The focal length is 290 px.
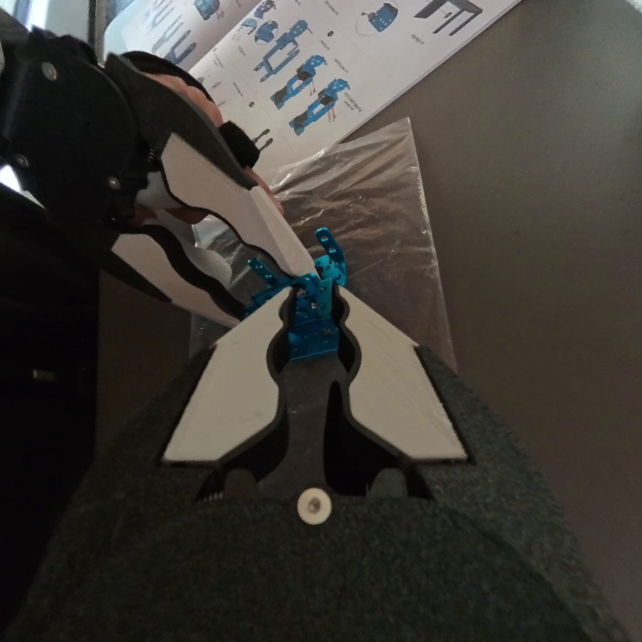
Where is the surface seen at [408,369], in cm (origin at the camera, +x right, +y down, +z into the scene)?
(2.5, 1.4, 8.6)

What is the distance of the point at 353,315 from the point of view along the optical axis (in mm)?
111

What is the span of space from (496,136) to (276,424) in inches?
7.93

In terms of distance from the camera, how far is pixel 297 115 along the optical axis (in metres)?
0.23

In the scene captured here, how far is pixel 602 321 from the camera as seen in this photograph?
0.13 meters

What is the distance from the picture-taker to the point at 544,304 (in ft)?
0.47

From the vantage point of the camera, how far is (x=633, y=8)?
0.526ft

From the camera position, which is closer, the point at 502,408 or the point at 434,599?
the point at 434,599

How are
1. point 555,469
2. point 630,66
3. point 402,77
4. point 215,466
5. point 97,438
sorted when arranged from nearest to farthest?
point 215,466
point 555,469
point 630,66
point 402,77
point 97,438

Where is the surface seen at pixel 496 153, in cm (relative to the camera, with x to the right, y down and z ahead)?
(10.1, -9.7, 16.9)

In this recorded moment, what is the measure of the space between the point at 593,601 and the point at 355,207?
0.628ft

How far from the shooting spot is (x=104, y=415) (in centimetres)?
23.4

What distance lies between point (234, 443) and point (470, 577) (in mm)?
48

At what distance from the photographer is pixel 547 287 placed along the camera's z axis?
0.472 ft

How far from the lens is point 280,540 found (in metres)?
0.05

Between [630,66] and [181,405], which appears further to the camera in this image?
[630,66]

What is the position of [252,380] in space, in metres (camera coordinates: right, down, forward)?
(-0.020, 0.017, 0.082)

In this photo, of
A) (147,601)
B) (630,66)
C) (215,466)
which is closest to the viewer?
(147,601)

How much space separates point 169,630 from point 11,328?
0.834 feet

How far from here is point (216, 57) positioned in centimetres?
28.6

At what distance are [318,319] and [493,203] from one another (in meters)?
0.12

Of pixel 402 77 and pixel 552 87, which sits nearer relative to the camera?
pixel 552 87

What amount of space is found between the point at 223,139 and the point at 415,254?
11.7cm
